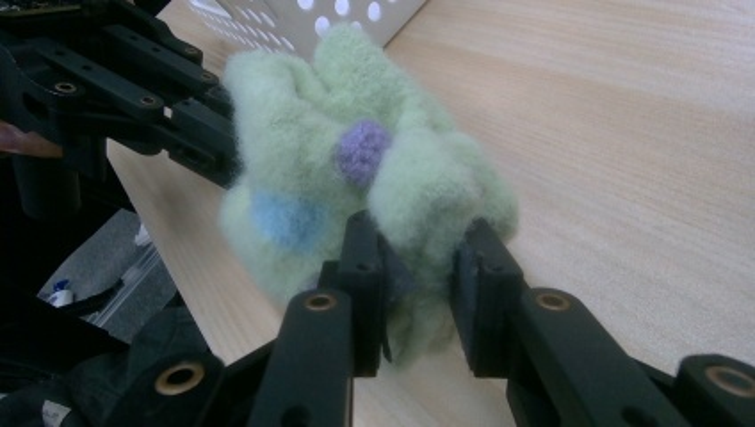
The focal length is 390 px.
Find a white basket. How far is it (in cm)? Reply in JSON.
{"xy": [276, 25], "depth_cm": 18.8}
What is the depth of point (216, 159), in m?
0.141
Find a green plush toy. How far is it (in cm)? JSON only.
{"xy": [353, 145], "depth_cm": 9.4}
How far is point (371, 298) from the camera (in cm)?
7.3
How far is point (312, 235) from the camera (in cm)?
9.9
